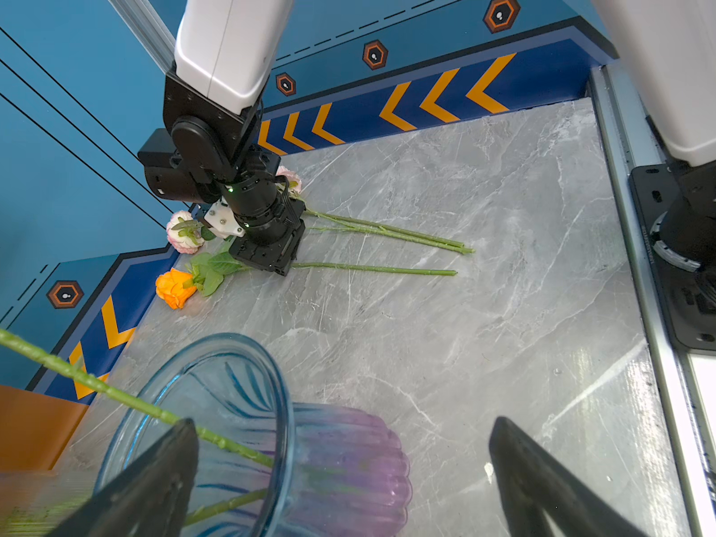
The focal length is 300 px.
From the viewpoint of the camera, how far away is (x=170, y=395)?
0.510ft

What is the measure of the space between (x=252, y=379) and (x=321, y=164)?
1.676ft

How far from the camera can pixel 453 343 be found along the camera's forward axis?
1.085ft

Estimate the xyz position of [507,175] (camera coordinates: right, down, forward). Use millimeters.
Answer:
(205, -120, 422)

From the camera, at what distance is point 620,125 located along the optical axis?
15.85 inches

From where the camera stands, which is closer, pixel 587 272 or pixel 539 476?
pixel 539 476

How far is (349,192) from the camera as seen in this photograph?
1.711ft

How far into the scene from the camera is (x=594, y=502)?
0.066 meters

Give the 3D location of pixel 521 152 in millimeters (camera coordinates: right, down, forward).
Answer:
(230, -153, 434)

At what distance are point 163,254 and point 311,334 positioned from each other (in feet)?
1.400

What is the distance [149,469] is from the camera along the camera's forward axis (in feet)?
0.230

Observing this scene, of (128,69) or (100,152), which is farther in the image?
(128,69)

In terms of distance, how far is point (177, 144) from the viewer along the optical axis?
0.241 metres

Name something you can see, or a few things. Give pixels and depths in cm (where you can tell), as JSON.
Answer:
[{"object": "orange bloom", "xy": [175, 287], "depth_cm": 49.2}, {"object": "blue-and-purple glass vase", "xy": [334, 460]}]

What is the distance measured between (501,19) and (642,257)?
0.366m

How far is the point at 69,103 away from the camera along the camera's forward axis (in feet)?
1.539

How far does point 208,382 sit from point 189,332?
38.0 centimetres

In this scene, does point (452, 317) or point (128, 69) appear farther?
point (128, 69)
